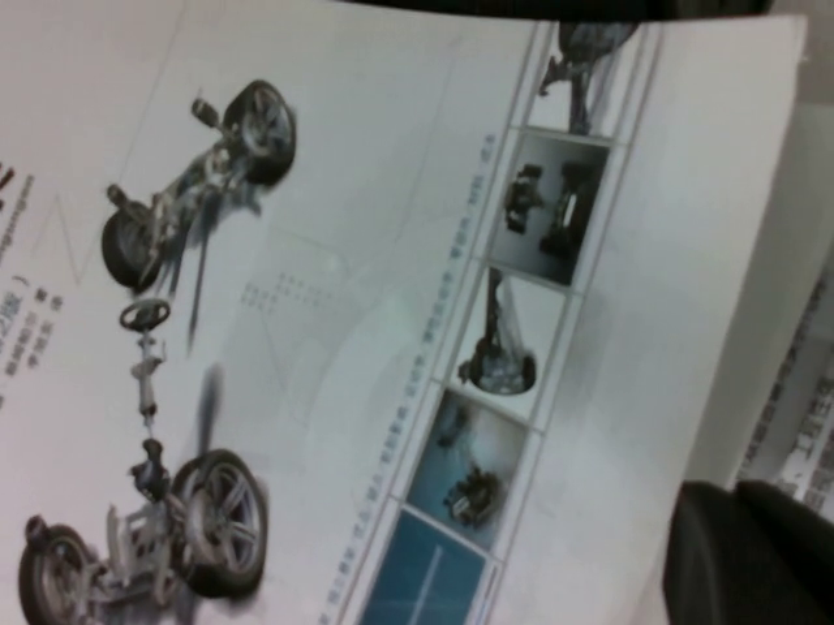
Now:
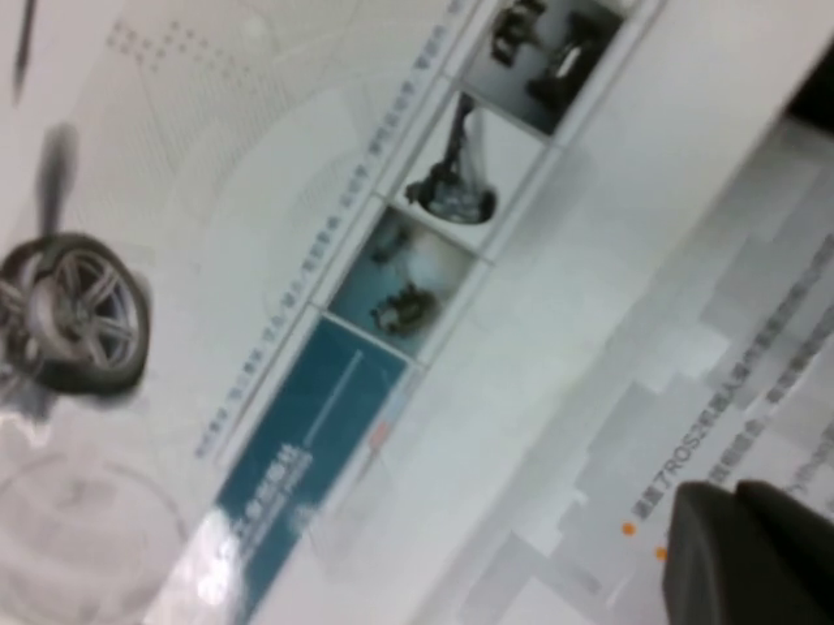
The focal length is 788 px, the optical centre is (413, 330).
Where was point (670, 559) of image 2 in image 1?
on the gripper
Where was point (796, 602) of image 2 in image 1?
on the gripper
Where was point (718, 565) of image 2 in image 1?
on the gripper
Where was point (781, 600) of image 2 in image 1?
on the gripper
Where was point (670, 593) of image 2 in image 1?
on the gripper
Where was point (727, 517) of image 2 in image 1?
on the gripper
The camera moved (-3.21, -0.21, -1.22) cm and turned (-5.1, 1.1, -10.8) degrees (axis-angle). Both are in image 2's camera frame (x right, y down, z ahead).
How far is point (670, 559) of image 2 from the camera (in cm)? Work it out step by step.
Match in image 1: it moves with the camera, so can't triangulate
Estimated depth ≈ 11.9 cm
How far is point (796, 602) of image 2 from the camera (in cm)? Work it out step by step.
Match in image 1: it moves with the camera, so can't triangulate
Estimated depth ≈ 8.2 cm
